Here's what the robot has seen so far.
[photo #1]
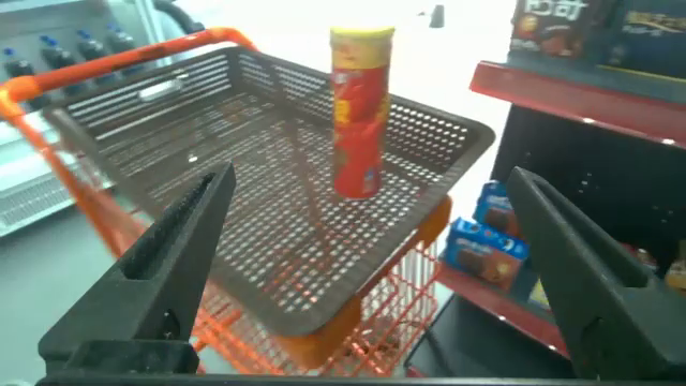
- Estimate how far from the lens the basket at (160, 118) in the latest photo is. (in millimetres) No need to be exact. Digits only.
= 588
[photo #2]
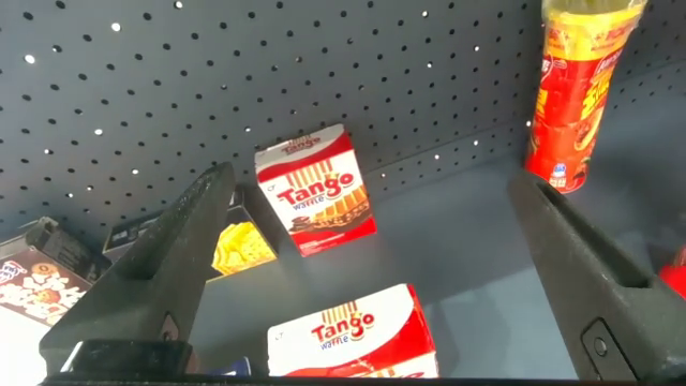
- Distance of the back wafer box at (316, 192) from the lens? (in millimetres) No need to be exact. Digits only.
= 367
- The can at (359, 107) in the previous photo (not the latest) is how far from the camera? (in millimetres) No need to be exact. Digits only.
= 356
